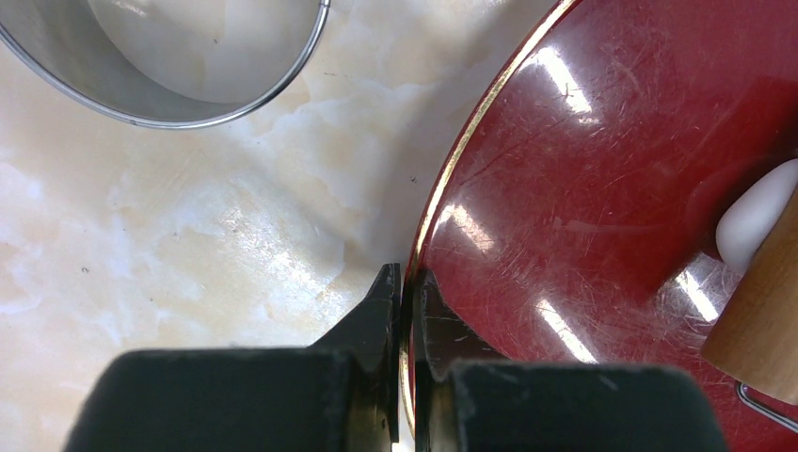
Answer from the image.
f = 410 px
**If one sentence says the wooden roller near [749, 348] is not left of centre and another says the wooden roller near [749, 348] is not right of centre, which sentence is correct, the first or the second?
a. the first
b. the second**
a. the first

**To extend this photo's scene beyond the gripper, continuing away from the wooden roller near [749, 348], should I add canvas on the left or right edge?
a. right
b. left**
b. left

